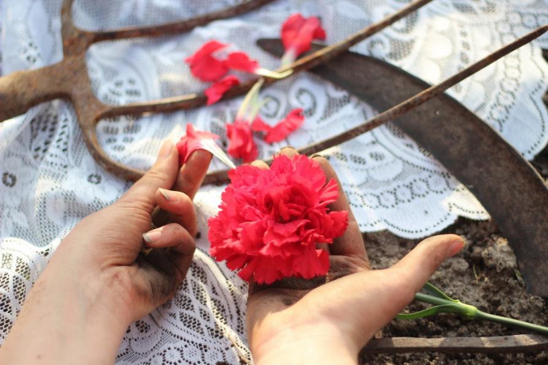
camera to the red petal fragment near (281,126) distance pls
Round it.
0.51 meters

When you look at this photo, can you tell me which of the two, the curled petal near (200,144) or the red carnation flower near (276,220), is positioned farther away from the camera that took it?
the curled petal

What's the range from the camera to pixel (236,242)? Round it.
0.36 meters

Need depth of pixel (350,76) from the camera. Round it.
0.52 meters

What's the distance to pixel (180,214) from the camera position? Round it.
0.42 meters

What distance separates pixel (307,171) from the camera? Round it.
0.37 meters

